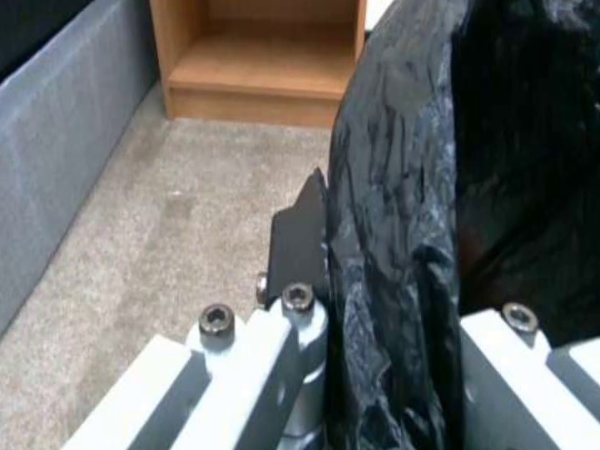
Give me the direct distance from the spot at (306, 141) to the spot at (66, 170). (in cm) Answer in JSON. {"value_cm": 41.5}
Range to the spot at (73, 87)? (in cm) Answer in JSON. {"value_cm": 61.5}
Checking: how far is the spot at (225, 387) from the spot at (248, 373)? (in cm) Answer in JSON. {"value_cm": 0.5}
